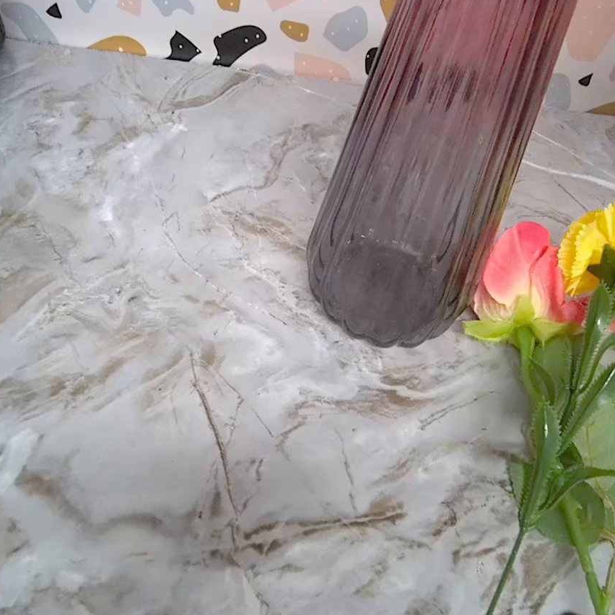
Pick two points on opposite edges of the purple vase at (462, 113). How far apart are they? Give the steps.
Physical size ~ 7.1 cm
Edge pixels: (372, 76), (527, 140)
Apparent size = sqrt((527 - 372)**2 + (140 - 76)**2) = 168 px
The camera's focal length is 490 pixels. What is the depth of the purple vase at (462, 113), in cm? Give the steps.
Distance = focal length * physical size / apparent size = 490 * 7.1 / 168 = 20.7 cm
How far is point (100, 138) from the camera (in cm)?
35.6
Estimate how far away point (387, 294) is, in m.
0.257
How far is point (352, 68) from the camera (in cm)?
47.3
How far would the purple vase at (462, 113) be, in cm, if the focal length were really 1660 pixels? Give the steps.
Distance = focal length * physical size / apparent size = 1660 * 7.1 / 168 = 70.2 cm
